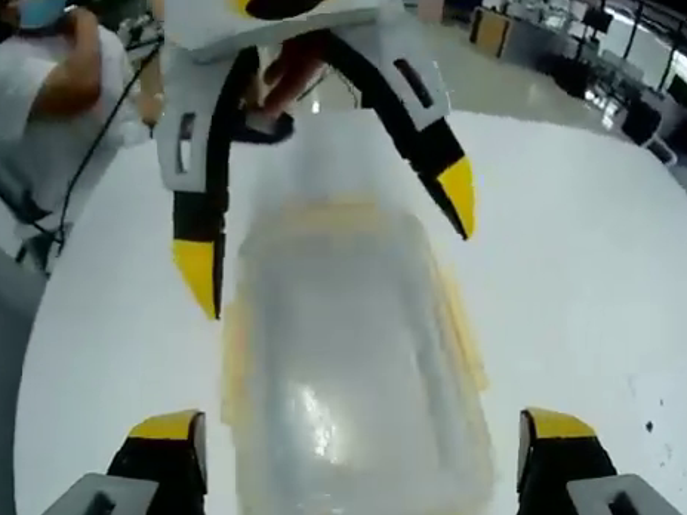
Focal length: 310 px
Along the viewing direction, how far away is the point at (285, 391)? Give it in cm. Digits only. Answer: 18.9
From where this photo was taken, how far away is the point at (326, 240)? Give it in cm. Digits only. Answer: 27.2
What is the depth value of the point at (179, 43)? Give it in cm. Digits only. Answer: 8.4
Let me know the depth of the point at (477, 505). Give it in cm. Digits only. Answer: 13.6
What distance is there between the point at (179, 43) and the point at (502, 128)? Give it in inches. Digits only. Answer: 19.0
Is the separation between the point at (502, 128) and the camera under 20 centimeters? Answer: Nope.
